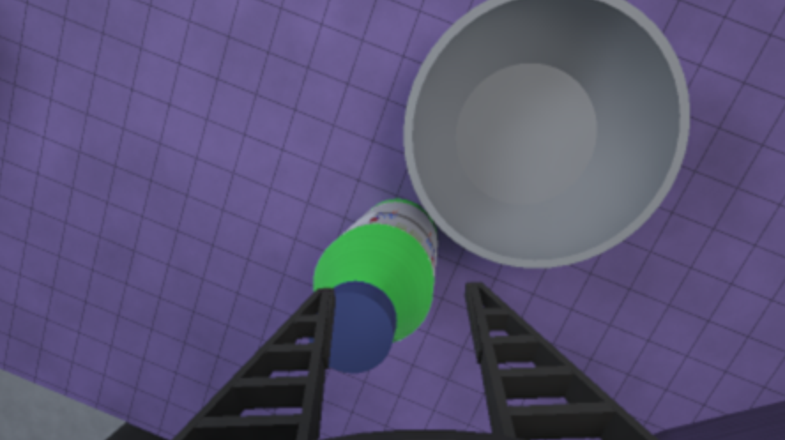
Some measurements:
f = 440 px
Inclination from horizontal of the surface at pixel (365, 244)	65 deg
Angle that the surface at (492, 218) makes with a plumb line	34 deg
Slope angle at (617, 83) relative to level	57 deg
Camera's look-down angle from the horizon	78 deg
